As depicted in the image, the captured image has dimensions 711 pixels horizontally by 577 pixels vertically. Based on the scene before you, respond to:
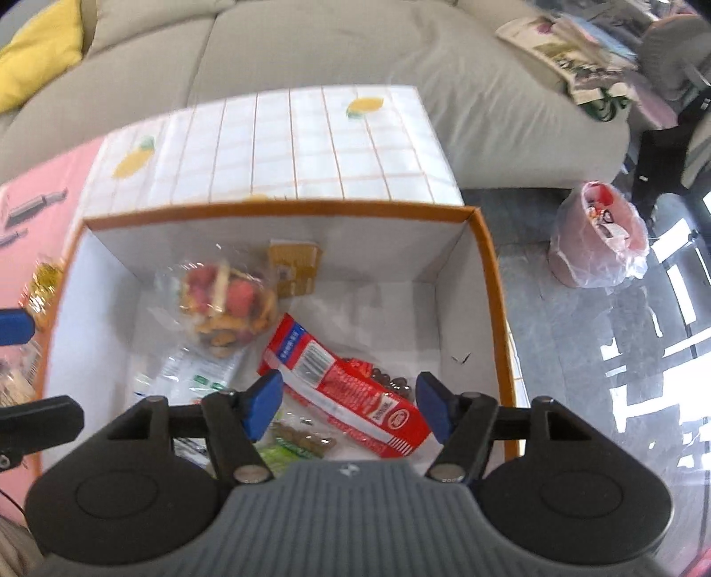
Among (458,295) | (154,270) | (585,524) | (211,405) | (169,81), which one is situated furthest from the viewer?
(169,81)

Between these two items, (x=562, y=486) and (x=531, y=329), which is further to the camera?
(x=531, y=329)

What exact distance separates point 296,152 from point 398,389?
0.970ft

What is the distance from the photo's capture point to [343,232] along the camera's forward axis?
0.229 m

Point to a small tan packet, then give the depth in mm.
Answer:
[296,266], 260 mm

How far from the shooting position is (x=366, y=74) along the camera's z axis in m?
0.462

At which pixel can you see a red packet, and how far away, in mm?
[347, 382], 232 mm

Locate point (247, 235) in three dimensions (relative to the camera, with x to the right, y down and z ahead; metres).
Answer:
(-0.075, -0.046, 0.226)

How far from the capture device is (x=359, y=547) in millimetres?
38

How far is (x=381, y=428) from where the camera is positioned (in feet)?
0.766

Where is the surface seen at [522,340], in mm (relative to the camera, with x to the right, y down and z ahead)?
(415, 97, 732)

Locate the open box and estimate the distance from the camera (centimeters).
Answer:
(489, 284), 19.4 centimeters

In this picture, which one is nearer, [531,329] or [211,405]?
[211,405]

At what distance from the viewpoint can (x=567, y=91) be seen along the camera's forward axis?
1.727 feet

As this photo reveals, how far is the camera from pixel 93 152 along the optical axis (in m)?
0.379

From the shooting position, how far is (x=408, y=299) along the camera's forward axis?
299mm

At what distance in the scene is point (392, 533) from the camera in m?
0.041

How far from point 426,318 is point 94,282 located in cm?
29.2

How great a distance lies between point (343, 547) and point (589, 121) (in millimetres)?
862

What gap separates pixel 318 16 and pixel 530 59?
19.94 inches
